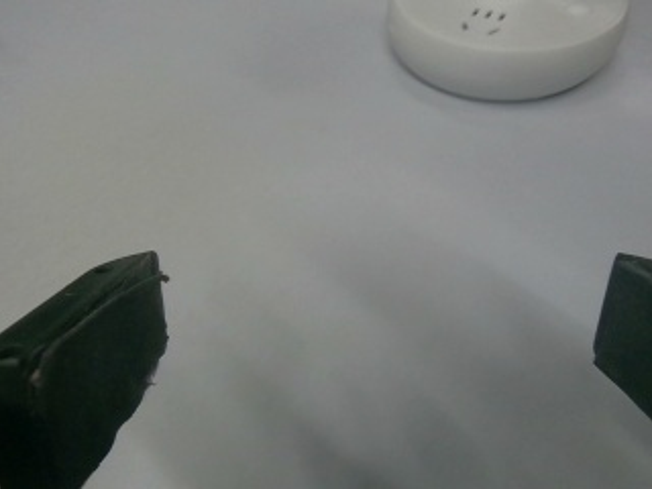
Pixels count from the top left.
Given point [614, 410] and point [465, 96], the farther one from the lens is point [465, 96].
The distance between the lens and point [451, 180] is 0.189 m.
Relative to the camera, point [561, 155] sits at a depth of 0.192 m.
Point [502, 78] is at a depth of 0.199 m.
